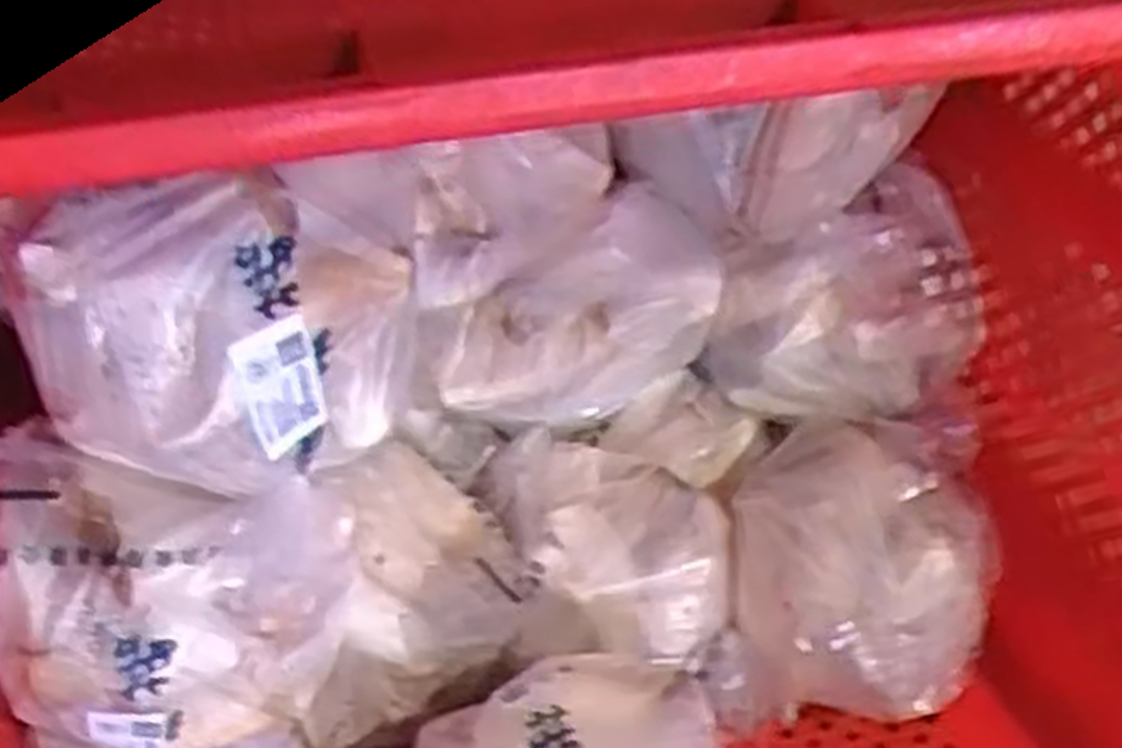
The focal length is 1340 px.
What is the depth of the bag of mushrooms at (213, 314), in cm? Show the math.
Edge pixels: (17, 334), (411, 334)
Real span ≈ 14.4 cm
Apparent span = 411 - 17 = 394 px
Depth = focal length × real span / apparent span = 1340 × 14.4 / 394 = 49.0 cm
